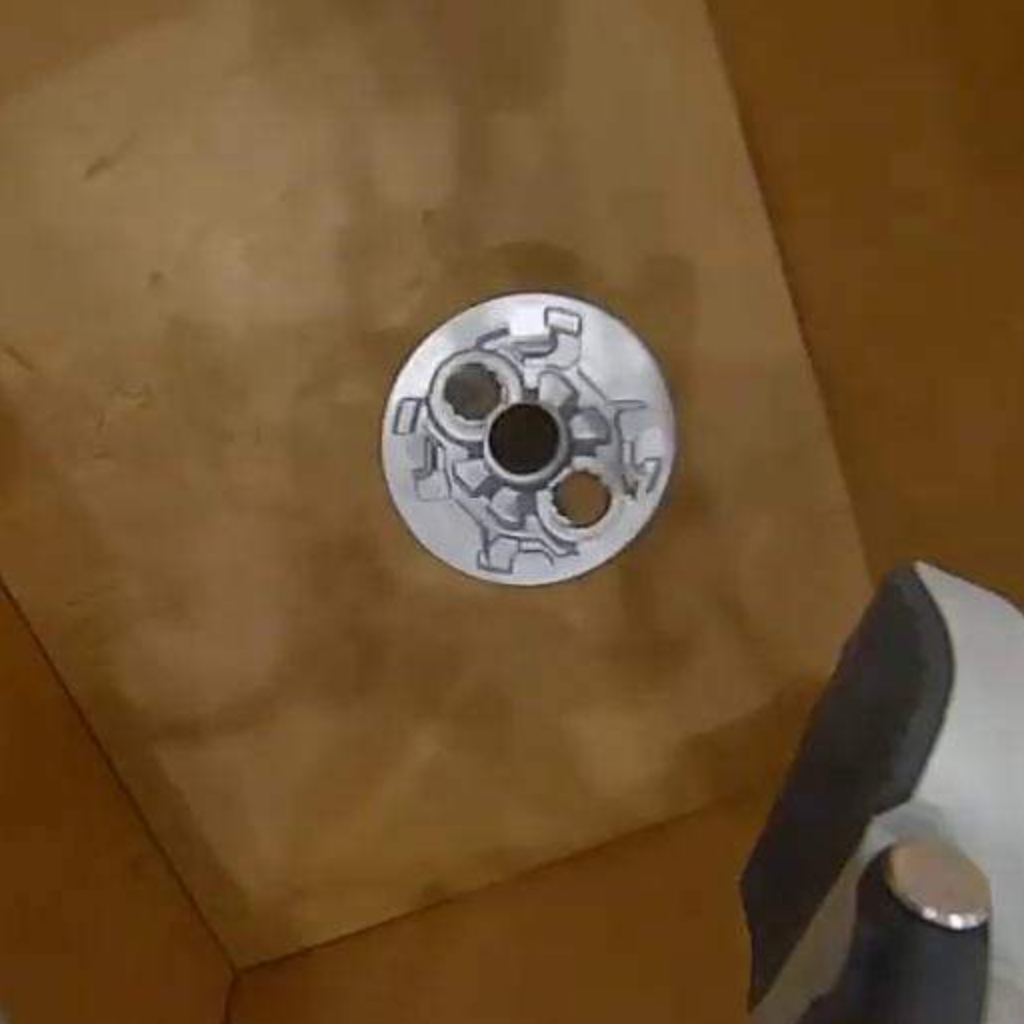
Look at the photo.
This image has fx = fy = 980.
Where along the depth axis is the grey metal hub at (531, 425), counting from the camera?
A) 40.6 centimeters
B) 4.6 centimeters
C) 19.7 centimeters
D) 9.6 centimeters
C)
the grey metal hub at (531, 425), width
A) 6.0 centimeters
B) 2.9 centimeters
A)
